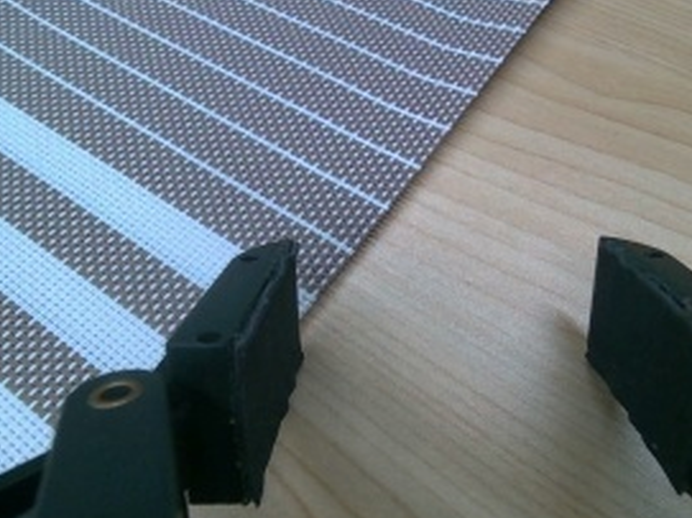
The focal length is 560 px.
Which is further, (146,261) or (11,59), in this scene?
(11,59)

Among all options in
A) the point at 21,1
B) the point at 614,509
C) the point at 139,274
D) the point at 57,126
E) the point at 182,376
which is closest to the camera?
the point at 182,376

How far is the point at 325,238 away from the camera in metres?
0.123

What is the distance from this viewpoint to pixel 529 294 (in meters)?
0.114

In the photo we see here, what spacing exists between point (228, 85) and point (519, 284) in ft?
0.299

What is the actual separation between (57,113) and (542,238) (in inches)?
4.93

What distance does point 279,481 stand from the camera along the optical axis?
10.1cm

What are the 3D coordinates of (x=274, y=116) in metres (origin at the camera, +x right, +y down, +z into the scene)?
(-0.018, -0.036, 0.142)

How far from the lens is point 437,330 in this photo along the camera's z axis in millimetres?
113

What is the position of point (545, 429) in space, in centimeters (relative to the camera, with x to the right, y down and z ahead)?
(3.7, 3.2, 10.1)

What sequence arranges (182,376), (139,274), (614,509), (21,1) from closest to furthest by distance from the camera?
1. (182,376)
2. (614,509)
3. (139,274)
4. (21,1)

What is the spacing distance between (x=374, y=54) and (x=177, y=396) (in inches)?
4.49

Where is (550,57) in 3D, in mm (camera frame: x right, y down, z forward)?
(57, -56, 148)

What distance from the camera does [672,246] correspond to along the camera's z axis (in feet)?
0.384

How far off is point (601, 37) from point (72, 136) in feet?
0.476

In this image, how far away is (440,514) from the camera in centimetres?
9.6

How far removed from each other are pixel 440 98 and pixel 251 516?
4.09 inches

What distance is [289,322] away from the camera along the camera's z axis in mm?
87

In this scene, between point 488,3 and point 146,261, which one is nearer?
point 146,261

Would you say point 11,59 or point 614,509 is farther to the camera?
point 11,59

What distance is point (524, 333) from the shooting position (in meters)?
0.111

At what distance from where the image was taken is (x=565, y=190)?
0.127m

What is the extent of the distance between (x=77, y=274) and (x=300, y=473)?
64 millimetres
